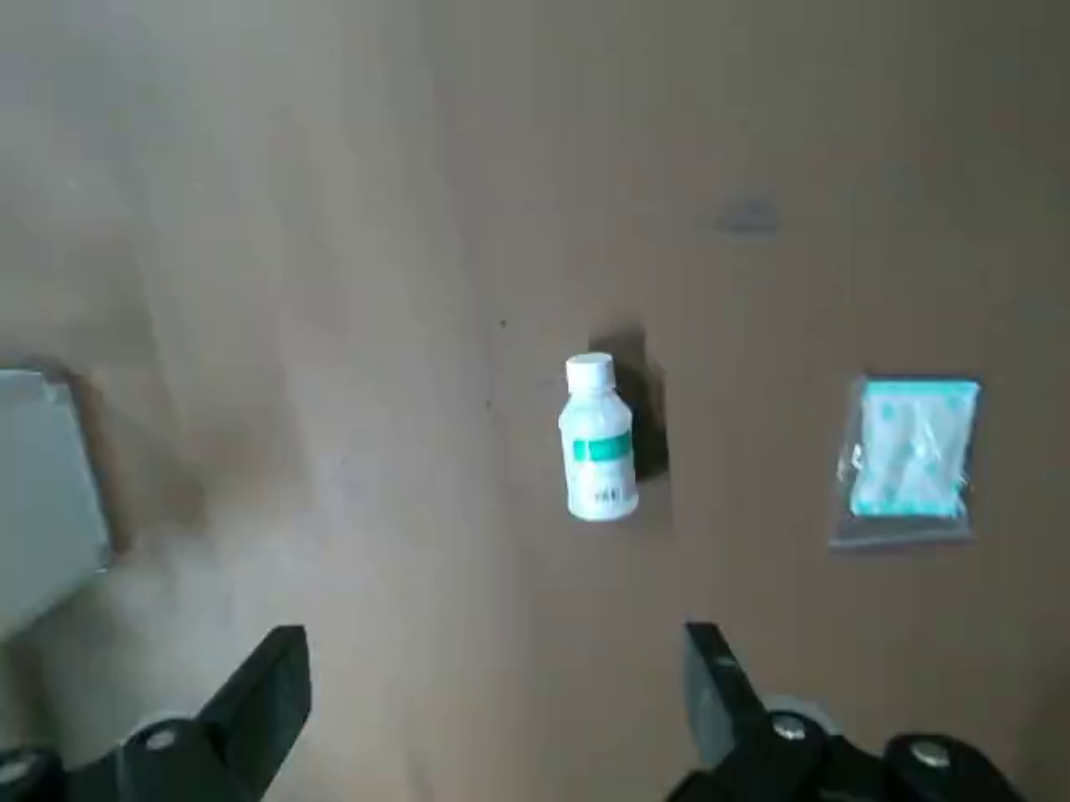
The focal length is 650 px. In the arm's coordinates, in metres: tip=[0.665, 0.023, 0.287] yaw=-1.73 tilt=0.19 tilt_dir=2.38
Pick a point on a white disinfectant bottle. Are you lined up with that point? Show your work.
White disinfectant bottle: pixel (596, 418)
Where the gripper would land: (569, 383)
Offset right in the image ≈ 0.017 m
Offset up in the image ≈ -0.019 m
Image right, in the arm's axes = (cos(yaw), sin(yaw)) = (cos(-1.73), sin(-1.73)) = (-0.159, -0.987)
Image up, in the arm's axes = (-sin(yaw), cos(yaw)) = (0.987, -0.159)
Move = offset right × image right + offset up × image up = 0.017 × (-0.159, -0.987) + (-0.019) × (0.987, -0.159) = (-0.021, -0.014) m
Target = tip + move = (0.665, 0.023) + (-0.021, -0.014) = (0.644, 0.009) m
Distance to move = √((-0.021)² + (-0.014)²) = 0.025 m
Lined up (within 0.02 m)? 0.025 ≥ 0.02, so no
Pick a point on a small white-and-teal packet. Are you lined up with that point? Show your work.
Small white-and-teal packet: pixel (915, 433)
Where the gripper would land: (569, 383)
Offset right in the image ≈ 0.218 m
Offset up in the image ≈ -0.035 m
Image right, in the arm's axes = (cos(yaw), sin(yaw)) = (cos(-1.73), sin(-1.73)) = (-0.159, -0.987)
Image up, in the arm's axes = (-sin(yaw), cos(yaw)) = (0.987, -0.159)
Move = offset right × image right + offset up × image up = 0.218 × (-0.159, -0.987) + (-0.035) × (0.987, -0.159) = (-0.069, -0.210) m
Target = tip + move = (0.665, 0.023) + (-0.069, -0.210) = (0.596, -0.187) m
Distance to move = √((-0.069)² + (-0.210)²) = 0.221 m
Lined up (within 0.02 m)? 0.221 ≥ 0.02, so no
